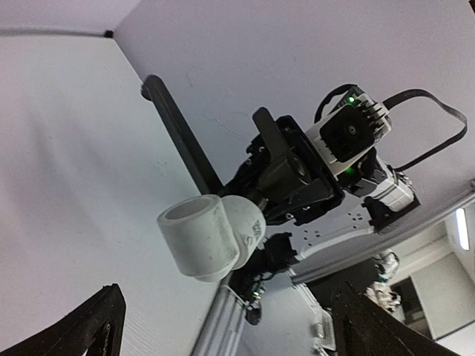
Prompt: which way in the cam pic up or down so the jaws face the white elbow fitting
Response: Up

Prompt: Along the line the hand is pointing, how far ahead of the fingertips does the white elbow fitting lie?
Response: 2.8 cm

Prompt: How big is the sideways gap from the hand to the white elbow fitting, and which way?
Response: Left 0.9 cm

